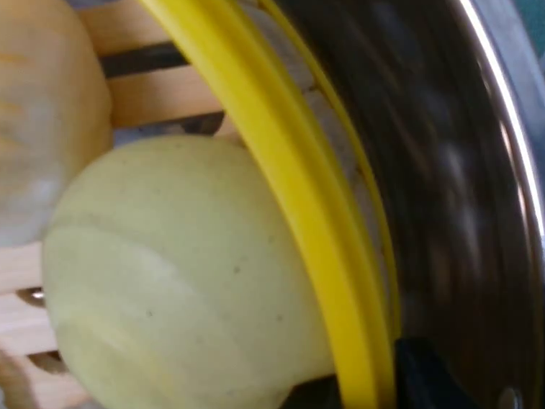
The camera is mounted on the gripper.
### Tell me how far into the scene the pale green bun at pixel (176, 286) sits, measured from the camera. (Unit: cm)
9.7 cm

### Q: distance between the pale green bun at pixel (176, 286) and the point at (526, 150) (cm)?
6.1 cm

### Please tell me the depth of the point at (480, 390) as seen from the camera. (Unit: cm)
12.7 cm

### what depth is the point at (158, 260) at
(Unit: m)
0.098 m

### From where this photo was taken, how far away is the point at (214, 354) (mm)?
97 mm

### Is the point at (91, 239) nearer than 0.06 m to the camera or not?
no

